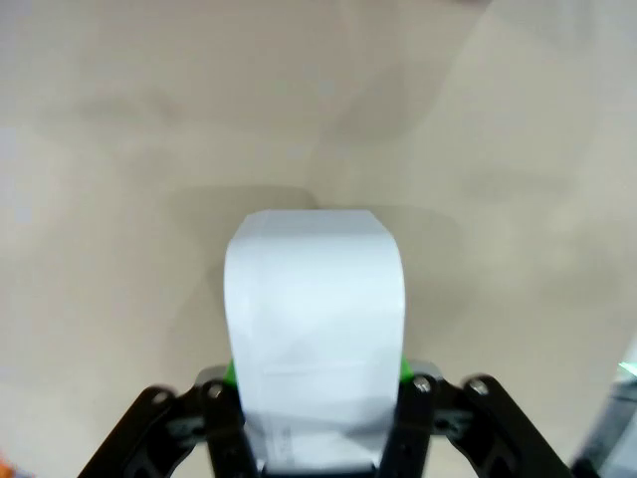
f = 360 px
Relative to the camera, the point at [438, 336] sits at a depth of 21.5 cm.
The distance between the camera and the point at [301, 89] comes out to 17.1 cm.
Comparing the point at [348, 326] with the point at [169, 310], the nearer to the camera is the point at [348, 326].
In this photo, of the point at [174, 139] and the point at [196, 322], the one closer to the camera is the point at [174, 139].
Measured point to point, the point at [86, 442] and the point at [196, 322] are 16.4 cm apart.
